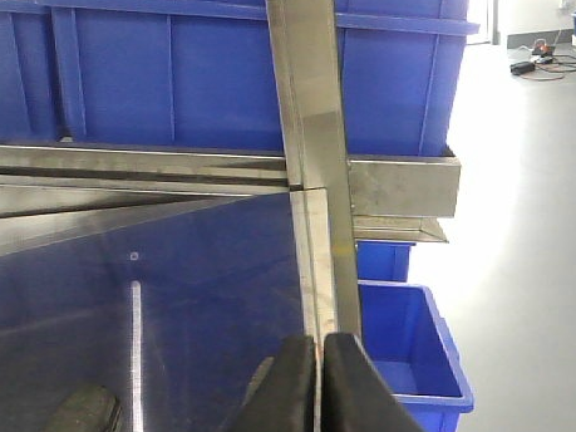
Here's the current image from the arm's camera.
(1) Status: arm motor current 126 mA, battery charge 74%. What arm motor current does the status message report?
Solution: The reported arm motor current is 126 mA.
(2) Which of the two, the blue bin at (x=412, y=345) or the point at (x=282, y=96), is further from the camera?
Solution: That's the blue bin at (x=412, y=345).
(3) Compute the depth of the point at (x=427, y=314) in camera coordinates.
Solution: The camera is 119.4 cm from the point at (x=427, y=314).
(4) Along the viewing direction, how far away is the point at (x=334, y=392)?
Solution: Somewhere near 9.8 cm.
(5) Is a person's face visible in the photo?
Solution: No, it is not.
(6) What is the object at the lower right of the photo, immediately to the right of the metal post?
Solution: It is an open blue plastic bin.
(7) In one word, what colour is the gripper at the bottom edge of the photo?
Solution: Black.
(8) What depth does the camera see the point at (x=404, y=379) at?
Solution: I'd say 127.3 cm.
